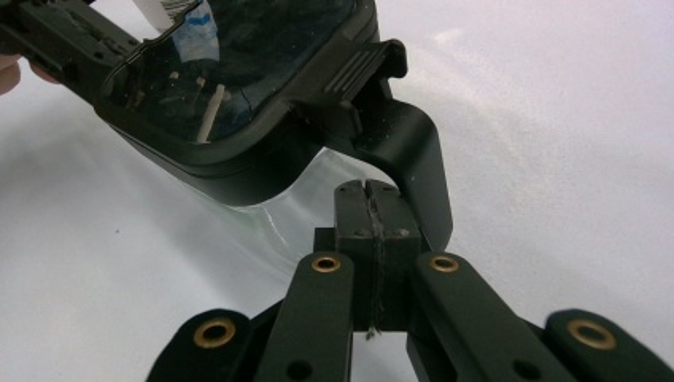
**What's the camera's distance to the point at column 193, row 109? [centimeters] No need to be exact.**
9

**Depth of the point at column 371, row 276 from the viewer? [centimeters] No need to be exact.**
8

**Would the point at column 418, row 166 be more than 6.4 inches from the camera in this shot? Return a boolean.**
False

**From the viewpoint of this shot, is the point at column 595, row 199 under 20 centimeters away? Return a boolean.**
True

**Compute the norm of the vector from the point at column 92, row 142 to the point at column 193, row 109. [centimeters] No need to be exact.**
21

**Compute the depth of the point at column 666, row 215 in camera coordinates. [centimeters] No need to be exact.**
12

